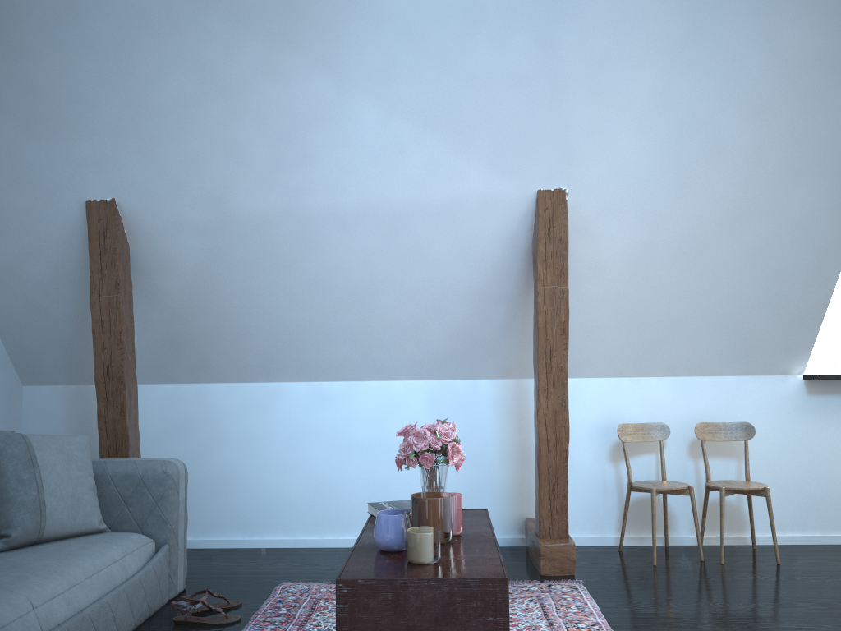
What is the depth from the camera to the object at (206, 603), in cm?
310.1
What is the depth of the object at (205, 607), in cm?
294.3
